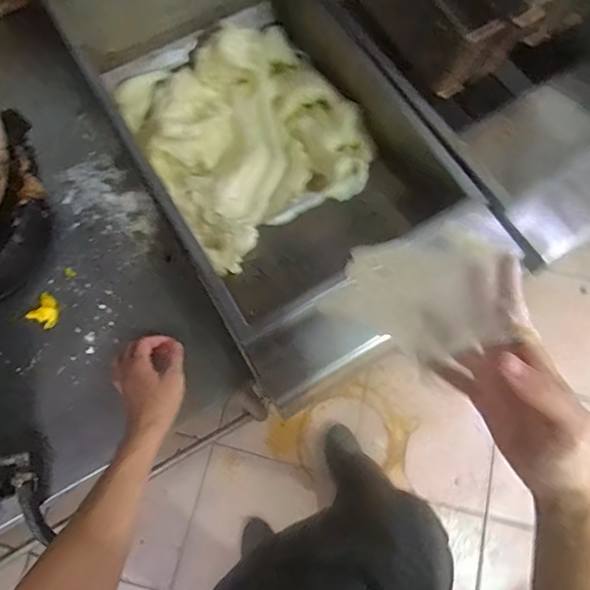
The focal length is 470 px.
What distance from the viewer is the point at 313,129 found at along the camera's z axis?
83.5 centimetres

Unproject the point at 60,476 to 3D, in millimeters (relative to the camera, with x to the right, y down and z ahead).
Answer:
(-301, 232, 608)

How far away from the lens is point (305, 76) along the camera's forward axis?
0.841m

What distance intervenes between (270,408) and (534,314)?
925 mm

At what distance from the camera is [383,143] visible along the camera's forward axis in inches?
32.14

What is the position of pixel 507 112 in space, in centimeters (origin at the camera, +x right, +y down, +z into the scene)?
(39.2, -33.7, 87.6)

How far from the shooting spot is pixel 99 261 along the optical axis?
2.297 ft

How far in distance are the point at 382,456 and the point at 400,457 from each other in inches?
1.97

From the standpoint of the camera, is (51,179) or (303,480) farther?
(303,480)

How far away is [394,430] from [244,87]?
1016 millimetres

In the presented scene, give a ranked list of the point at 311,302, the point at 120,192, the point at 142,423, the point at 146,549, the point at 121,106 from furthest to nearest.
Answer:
the point at 146,549, the point at 121,106, the point at 120,192, the point at 311,302, the point at 142,423

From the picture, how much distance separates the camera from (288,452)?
1409 mm

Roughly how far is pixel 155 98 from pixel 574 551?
83.2 centimetres

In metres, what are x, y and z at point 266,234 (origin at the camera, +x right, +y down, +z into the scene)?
(-0.044, -0.094, 0.737)

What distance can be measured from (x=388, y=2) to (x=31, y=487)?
0.932m

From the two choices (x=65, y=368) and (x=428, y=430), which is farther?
(x=428, y=430)

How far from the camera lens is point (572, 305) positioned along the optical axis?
1.530 meters

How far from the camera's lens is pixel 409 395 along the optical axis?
1395 millimetres

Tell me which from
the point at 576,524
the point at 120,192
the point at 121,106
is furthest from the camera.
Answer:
the point at 121,106

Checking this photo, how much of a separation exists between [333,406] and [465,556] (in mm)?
529

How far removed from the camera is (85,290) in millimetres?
689

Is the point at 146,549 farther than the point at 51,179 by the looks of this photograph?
Yes

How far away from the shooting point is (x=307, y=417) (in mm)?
1427
